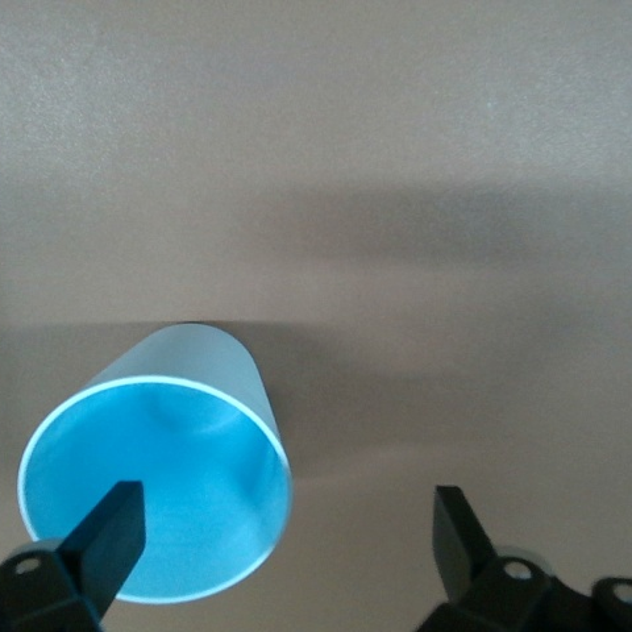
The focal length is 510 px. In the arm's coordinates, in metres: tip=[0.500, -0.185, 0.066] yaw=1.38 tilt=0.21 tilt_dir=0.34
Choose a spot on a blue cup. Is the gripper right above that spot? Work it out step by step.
Blue cup: at (175, 418)
Where the gripper would land: (289, 514)
Gap right in the picture ≈ -0.048 m
Gap up in the picture ≈ 0.002 m
Picture right, in the arm's axes = (cos(yaw), sin(yaw)) = (cos(1.38), sin(1.38)) = (0.190, 0.982)
Picture up, in the arm's axes = (-sin(yaw), cos(yaw)) = (-0.982, 0.190)
Move = gap right × picture right + gap up × picture up = -0.048 × (0.190, 0.982) + 0.002 × (-0.982, 0.190) = (-0.011, -0.047) m
Goal = tip + move = (0.500, -0.185) + (-0.011, -0.047) = (0.489, -0.232) m
Distance to move = √((-0.011)² + (-0.047)²) = 0.048 m
Lined up (within 0.02 m)? 0.048 ≥ 0.02, so no
